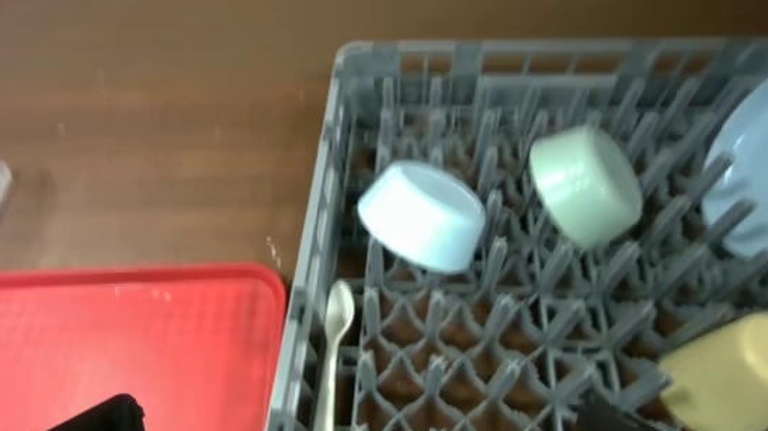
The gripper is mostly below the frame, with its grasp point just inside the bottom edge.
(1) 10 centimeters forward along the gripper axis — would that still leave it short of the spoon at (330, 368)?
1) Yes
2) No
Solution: 1)
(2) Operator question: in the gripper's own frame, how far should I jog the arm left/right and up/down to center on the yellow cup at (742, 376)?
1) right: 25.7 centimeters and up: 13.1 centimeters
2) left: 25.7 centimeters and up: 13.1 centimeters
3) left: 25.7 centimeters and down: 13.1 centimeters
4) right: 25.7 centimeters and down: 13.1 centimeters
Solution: 4)
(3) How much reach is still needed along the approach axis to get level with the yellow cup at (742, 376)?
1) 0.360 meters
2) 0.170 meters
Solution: 2)
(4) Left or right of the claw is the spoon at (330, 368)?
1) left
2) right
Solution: 1)
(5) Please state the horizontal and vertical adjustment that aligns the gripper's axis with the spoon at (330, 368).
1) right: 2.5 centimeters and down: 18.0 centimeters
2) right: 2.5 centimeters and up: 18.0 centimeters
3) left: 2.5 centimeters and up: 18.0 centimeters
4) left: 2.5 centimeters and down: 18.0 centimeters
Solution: 4)
